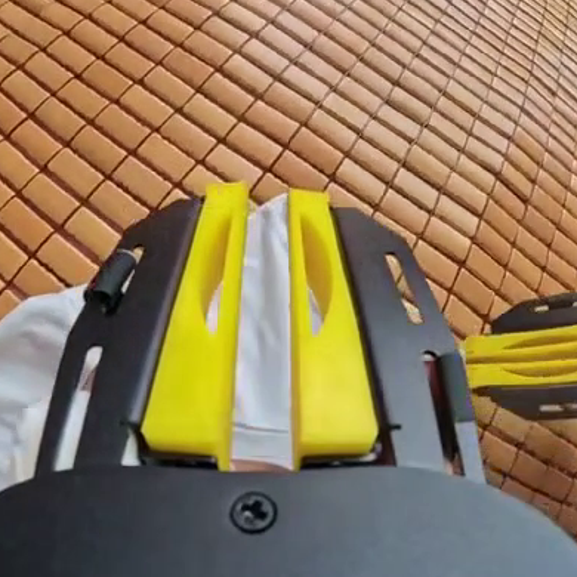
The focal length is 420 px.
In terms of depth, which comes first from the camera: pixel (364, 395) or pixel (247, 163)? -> pixel (364, 395)
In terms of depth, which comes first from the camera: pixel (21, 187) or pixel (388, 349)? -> pixel (388, 349)
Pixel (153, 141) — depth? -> 11.9 inches
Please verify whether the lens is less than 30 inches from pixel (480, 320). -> yes
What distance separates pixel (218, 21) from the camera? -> 13.0 inches
